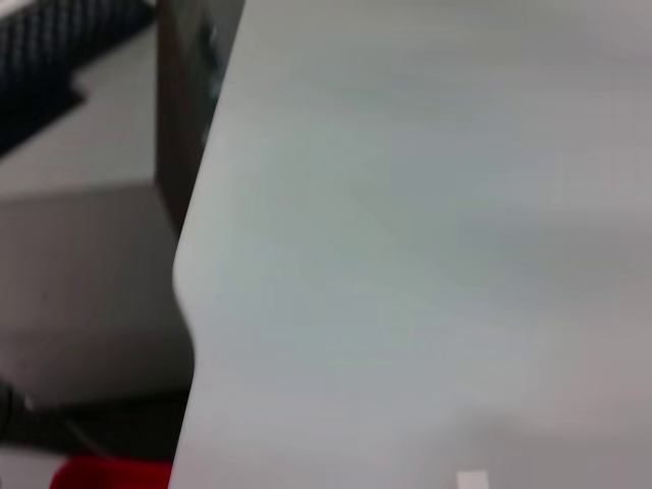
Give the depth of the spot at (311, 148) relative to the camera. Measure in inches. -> 14.1 in
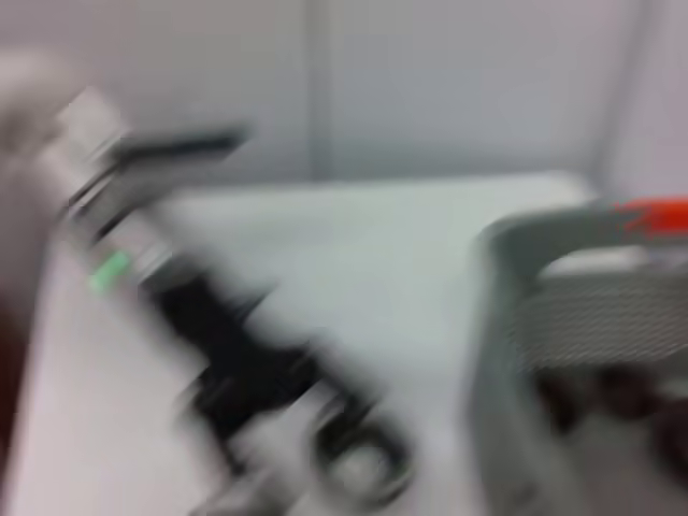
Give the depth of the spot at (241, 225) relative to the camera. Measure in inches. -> 28.1 in
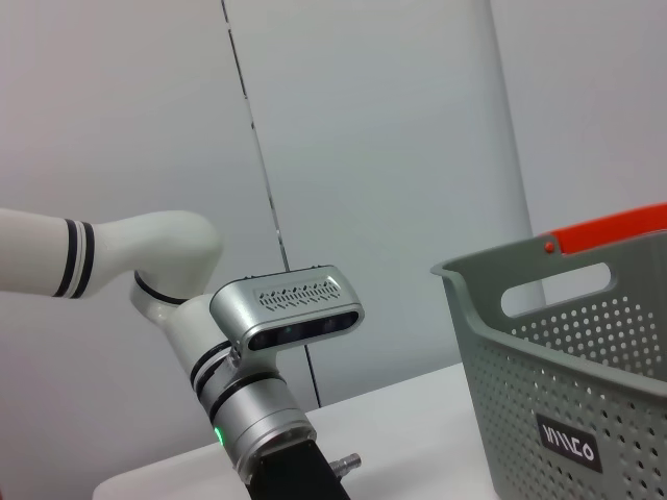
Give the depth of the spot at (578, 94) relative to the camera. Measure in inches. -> 30.6 in
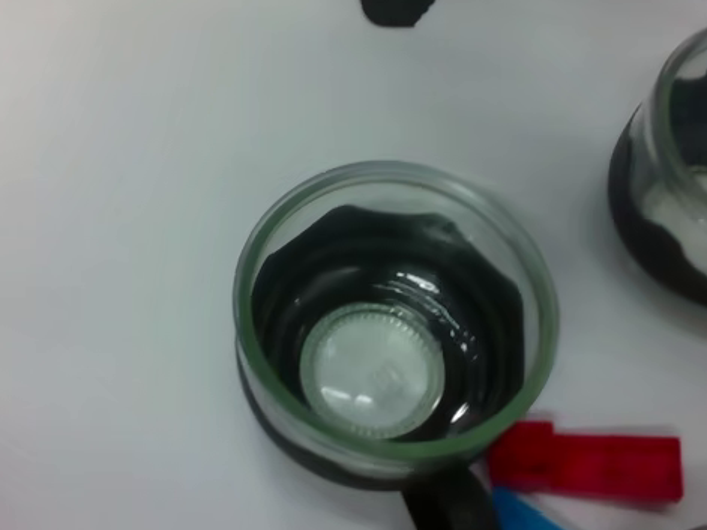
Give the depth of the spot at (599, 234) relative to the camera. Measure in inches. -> 11.1 in
